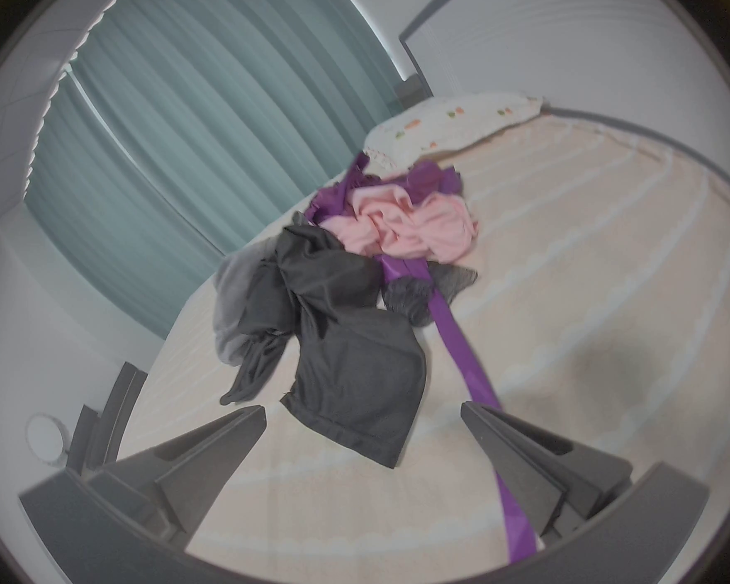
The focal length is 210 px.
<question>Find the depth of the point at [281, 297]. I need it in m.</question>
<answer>0.283 m from the camera.</answer>
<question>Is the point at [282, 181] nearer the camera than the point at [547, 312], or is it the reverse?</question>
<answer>Should be the point at [547, 312].</answer>
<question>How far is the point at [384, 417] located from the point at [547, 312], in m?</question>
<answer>Close to 0.160 m.</answer>
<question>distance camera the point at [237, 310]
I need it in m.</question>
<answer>Close to 0.328 m.</answer>
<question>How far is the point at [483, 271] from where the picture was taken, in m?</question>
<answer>Roughly 0.204 m from the viewpoint.</answer>
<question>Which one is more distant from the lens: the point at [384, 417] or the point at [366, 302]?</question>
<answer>It's the point at [366, 302].</answer>
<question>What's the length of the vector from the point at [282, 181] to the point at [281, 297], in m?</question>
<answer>Somewhere around 1.297 m.</answer>
